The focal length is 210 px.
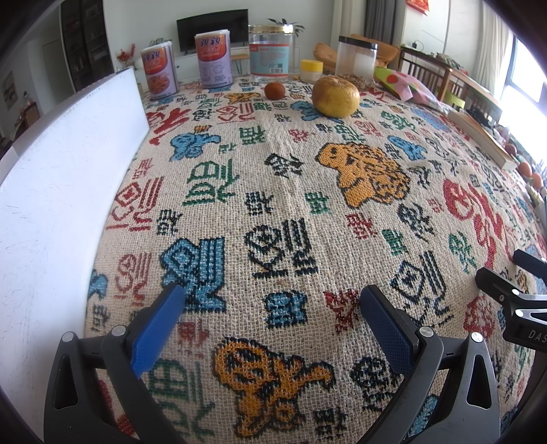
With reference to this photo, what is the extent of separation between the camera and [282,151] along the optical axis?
19.4 cm

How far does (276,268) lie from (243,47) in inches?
112.44

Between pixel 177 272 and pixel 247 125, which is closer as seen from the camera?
pixel 177 272

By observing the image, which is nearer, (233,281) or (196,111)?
(233,281)

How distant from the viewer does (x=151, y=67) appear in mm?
269

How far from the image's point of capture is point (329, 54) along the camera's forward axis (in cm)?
144.3

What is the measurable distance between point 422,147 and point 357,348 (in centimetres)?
26.9

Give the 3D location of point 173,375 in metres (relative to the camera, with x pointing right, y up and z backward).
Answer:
(-0.052, -0.080, -0.083)

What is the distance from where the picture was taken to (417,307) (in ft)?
0.338

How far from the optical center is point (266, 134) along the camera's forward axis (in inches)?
8.34

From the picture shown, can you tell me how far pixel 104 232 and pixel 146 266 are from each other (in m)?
0.064

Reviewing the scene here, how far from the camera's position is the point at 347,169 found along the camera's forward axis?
0.586 feet

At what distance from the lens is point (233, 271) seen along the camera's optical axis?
122mm

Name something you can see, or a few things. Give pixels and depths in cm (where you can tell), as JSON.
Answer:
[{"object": "clear jar", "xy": [272, 51]}, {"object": "small orange-brown fruit", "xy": [274, 90], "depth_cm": 26.8}, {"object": "small yellow-lidded jar", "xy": [312, 69], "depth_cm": 33.4}, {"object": "large yellow fruit", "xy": [335, 96], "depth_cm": 21.3}, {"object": "white board", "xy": [58, 191]}, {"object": "patterned tablecloth", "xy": [273, 191], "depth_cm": 16.0}]

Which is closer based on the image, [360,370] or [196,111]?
[360,370]

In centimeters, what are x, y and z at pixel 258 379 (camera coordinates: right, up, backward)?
(-0.6, -7.7, -8.5)

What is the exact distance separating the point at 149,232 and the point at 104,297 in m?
0.061

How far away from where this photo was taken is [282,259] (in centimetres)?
12.6
